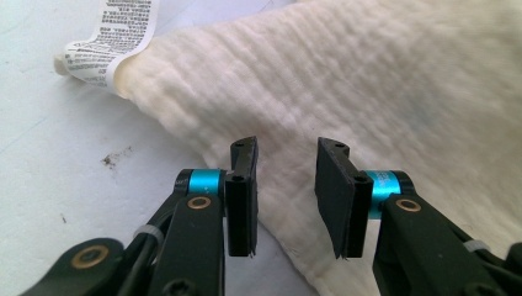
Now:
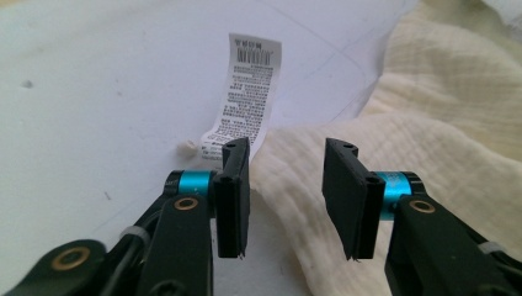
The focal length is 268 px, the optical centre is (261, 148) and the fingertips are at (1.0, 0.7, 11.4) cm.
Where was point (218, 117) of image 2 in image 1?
[96, 26]
